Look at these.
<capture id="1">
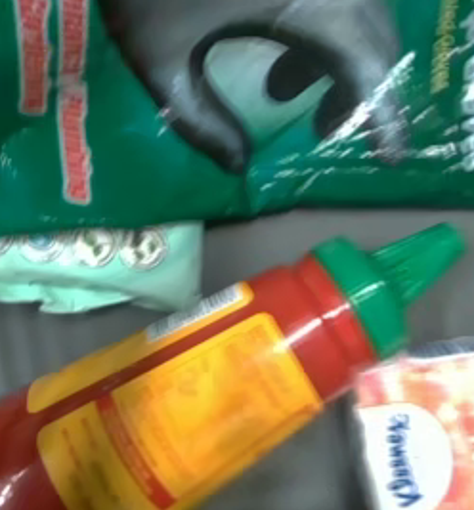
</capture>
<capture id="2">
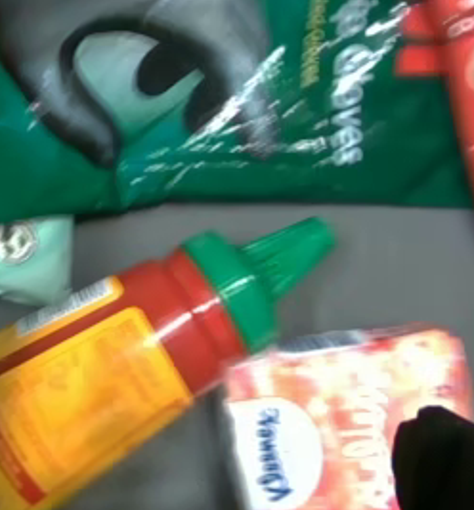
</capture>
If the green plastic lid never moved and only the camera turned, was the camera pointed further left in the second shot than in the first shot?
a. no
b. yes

a

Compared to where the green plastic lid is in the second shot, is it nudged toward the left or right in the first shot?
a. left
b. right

b

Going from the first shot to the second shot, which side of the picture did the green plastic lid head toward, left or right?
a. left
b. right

a

